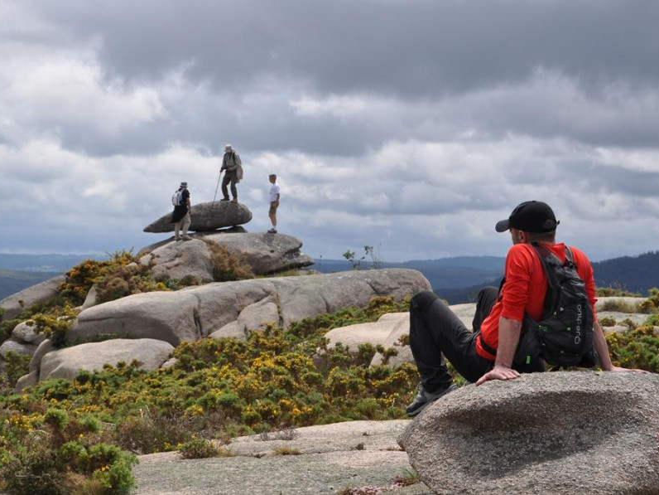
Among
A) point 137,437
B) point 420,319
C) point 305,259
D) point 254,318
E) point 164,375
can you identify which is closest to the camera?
point 420,319

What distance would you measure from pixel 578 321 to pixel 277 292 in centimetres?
2116

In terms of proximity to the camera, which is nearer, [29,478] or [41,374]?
[29,478]

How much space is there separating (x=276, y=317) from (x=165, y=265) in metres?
7.01

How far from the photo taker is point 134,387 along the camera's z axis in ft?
56.5

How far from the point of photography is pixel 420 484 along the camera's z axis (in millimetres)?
7669

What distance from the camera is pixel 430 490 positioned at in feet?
23.0

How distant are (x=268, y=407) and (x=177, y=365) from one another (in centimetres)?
682

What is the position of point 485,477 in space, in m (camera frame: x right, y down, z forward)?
(1.27, 1.87, 6.39)

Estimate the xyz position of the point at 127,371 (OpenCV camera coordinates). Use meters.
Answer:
(-4.94, 3.02, 19.09)

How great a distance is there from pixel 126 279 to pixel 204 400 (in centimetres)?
1515

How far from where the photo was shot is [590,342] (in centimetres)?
648

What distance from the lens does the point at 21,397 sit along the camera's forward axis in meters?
14.7

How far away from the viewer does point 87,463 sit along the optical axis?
8.48 m

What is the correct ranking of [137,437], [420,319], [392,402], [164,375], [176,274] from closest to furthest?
[420,319], [137,437], [392,402], [164,375], [176,274]

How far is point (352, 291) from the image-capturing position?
94.8ft

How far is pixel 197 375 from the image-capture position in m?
17.1

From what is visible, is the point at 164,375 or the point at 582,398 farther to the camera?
the point at 164,375

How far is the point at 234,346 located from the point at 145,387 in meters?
3.71

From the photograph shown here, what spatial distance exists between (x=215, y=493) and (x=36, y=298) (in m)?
25.1

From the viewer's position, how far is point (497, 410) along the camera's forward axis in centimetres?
644

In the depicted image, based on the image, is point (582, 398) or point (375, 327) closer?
point (582, 398)

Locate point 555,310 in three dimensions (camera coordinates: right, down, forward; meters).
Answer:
(1.87, 0.52, 6.48)
